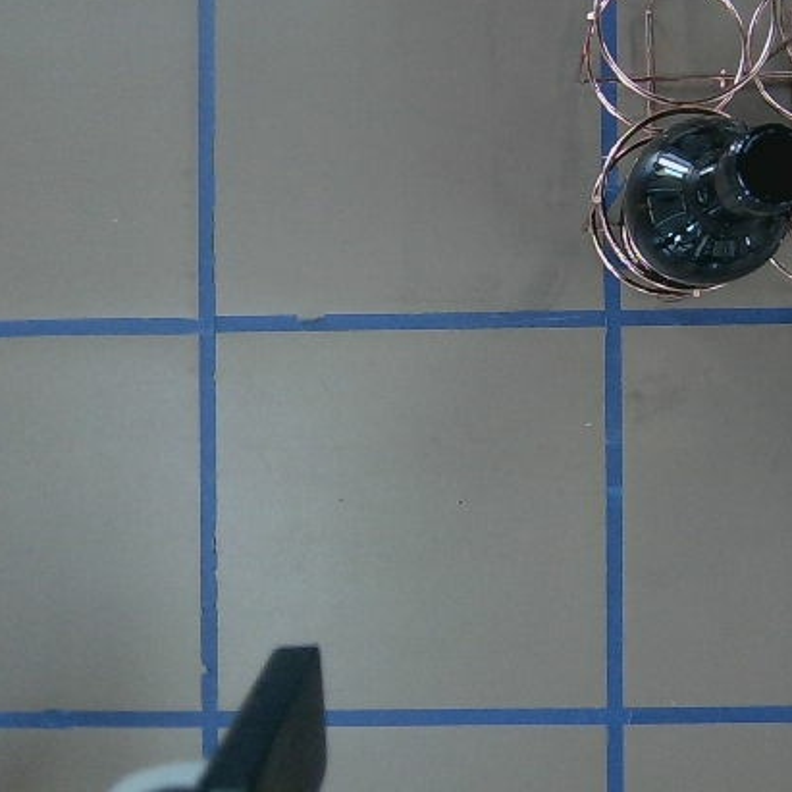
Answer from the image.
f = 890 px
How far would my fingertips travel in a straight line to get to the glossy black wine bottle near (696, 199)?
I estimate 0.22 m.
